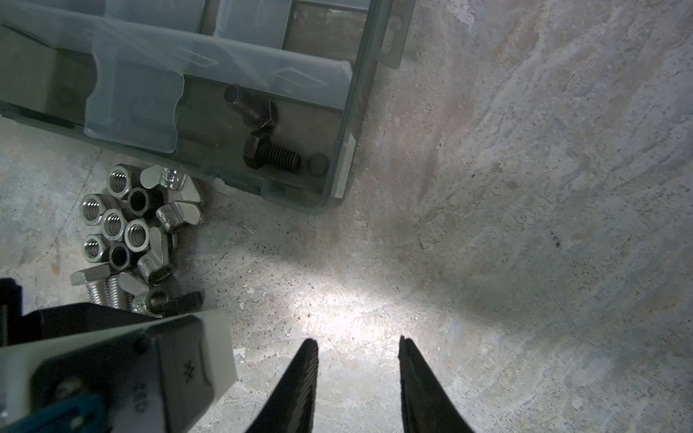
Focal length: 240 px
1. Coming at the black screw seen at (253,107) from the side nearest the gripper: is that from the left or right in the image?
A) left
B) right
B) right
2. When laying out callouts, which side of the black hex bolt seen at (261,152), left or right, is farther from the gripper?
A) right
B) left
B) left
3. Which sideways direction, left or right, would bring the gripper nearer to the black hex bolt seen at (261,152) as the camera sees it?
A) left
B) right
A) left
